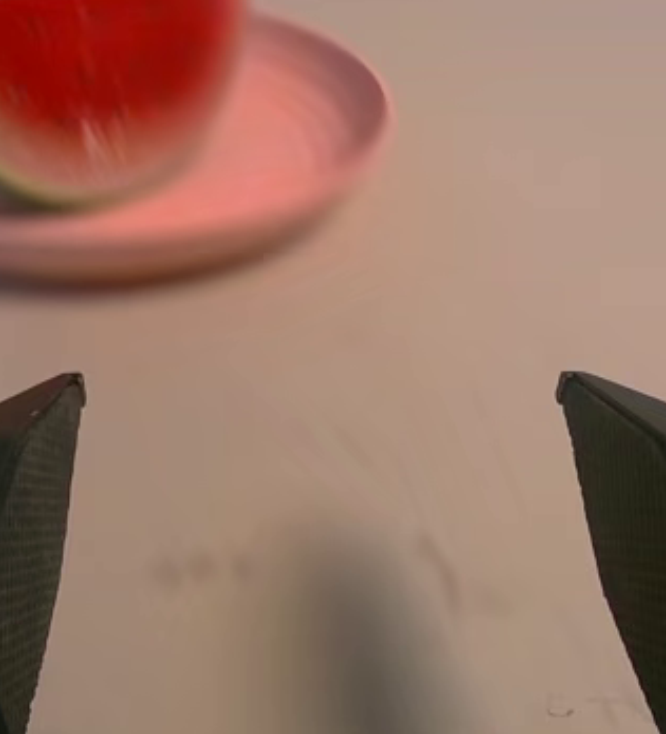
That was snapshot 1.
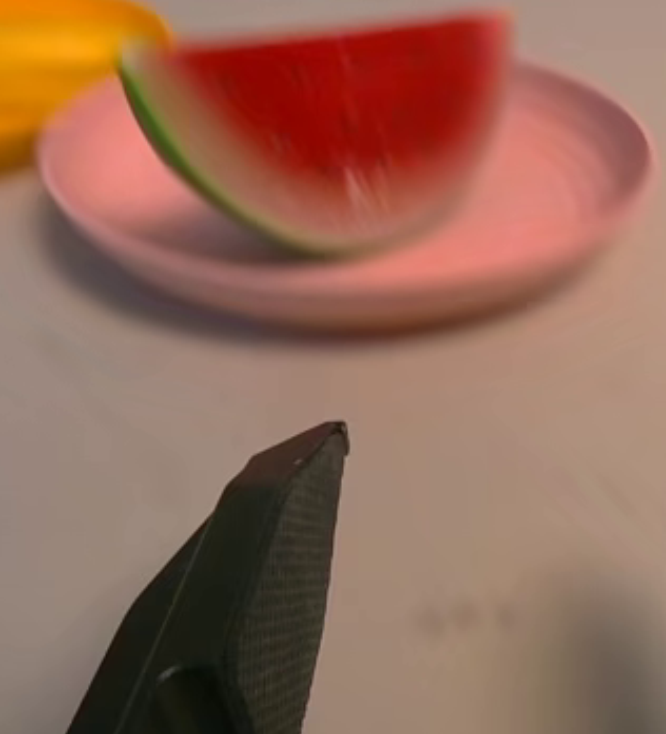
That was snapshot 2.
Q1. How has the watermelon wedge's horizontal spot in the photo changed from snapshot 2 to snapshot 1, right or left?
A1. left

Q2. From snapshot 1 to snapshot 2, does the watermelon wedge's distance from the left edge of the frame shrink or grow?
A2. grow

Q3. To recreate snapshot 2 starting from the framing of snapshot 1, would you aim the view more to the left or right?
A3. left

